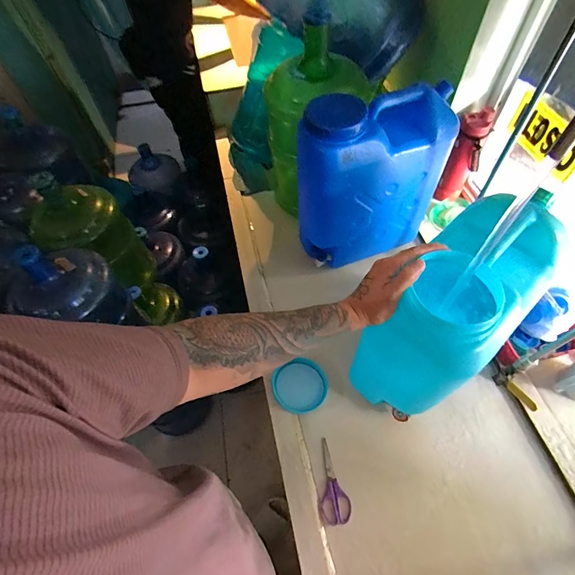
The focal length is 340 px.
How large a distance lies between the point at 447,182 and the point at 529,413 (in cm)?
65.1

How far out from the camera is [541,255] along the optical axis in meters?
0.51

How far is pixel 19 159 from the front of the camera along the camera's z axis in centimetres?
120.7

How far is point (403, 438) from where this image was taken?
72.4 centimetres

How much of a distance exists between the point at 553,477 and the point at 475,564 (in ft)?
0.76

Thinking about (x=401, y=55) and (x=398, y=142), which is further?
(x=401, y=55)

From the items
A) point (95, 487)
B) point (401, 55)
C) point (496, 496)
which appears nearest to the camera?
point (95, 487)

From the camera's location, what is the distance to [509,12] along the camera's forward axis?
29.17 inches

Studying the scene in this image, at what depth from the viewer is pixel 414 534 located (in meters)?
0.64

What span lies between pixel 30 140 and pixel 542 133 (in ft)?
5.04

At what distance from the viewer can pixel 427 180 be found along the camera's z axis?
0.78 m

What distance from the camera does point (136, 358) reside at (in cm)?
29.3

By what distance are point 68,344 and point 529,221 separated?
0.57m

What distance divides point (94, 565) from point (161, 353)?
16.8 cm

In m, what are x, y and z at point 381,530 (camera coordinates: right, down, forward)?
(0.176, 0.458, 0.649)

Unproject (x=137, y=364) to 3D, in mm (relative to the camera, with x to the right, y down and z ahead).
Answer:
(-126, 65, 289)

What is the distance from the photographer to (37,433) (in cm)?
19.2

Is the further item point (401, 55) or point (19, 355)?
point (401, 55)

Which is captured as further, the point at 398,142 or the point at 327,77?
the point at 327,77

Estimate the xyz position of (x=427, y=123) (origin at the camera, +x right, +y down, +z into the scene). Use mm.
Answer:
(288, -335, 704)

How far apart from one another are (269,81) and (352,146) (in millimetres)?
344

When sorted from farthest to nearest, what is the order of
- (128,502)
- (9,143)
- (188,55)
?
1. (188,55)
2. (9,143)
3. (128,502)

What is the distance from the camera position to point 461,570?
604 millimetres
